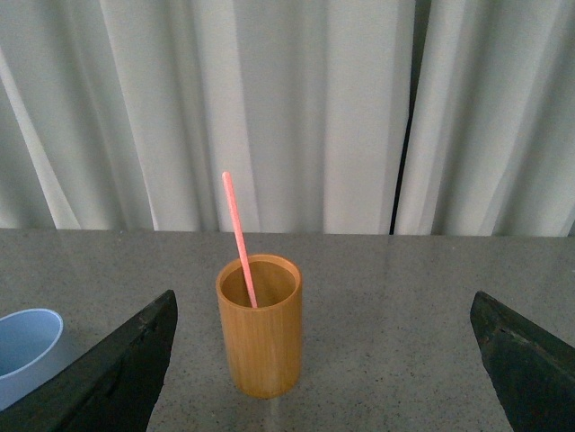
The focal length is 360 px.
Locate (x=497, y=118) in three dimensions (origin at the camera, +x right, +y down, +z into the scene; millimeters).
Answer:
(318, -155, 539)

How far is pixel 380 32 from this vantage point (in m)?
0.476

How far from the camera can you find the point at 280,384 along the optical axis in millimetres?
361

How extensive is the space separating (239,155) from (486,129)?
0.391 m

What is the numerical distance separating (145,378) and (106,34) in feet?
1.781

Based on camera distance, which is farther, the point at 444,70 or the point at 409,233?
the point at 409,233

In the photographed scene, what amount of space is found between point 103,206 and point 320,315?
0.458 meters

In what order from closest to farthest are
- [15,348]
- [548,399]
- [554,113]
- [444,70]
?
1. [548,399]
2. [15,348]
3. [444,70]
4. [554,113]

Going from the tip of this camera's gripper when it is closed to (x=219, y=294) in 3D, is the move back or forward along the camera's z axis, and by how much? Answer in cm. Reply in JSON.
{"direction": "forward", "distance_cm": 21.8}

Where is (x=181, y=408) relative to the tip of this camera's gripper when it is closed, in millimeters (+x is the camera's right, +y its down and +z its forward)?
(-117, 168, 260)

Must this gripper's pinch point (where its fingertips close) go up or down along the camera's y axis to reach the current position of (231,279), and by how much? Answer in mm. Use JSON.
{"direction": "down", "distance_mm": 35}

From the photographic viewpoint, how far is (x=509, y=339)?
8.3 centimetres

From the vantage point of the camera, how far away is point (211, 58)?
50.4 cm

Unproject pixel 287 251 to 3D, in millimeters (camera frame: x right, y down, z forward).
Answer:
(0, 52, 600)

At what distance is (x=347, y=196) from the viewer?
2.000 feet

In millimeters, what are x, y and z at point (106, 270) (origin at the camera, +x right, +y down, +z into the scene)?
(-287, 79, 562)

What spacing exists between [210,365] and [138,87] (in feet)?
1.311

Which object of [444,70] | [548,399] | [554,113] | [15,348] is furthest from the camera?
[554,113]

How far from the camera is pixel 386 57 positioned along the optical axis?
49.1 centimetres

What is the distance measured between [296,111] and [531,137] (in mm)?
384

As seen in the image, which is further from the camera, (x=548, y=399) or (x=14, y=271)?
(x=14, y=271)

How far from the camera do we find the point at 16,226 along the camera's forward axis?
697 mm

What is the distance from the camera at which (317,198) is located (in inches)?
25.49

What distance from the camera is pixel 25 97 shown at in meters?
0.529

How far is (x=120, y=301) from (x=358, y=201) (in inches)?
15.82

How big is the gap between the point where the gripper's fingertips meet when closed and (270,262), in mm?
266

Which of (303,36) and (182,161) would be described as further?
(182,161)
